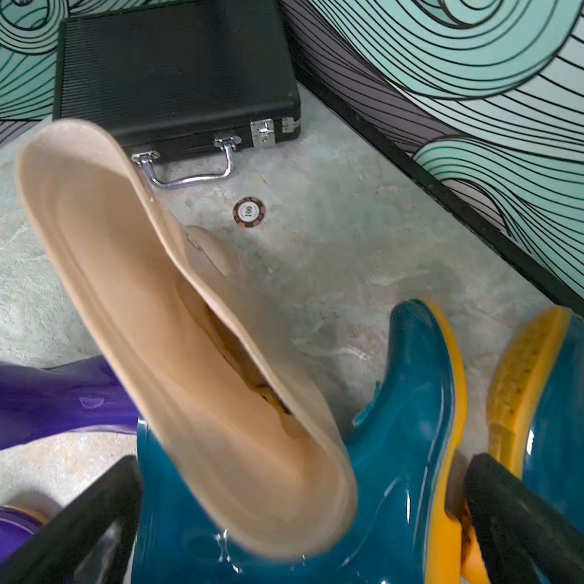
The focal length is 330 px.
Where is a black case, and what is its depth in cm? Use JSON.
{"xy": [179, 74], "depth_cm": 41.6}
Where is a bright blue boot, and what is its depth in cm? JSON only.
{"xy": [400, 542], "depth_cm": 26.4}
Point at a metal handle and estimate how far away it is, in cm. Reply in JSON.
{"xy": [143, 159], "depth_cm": 41.9}
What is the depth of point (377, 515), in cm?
26.8
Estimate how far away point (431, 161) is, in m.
0.444
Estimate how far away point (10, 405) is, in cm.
22.4
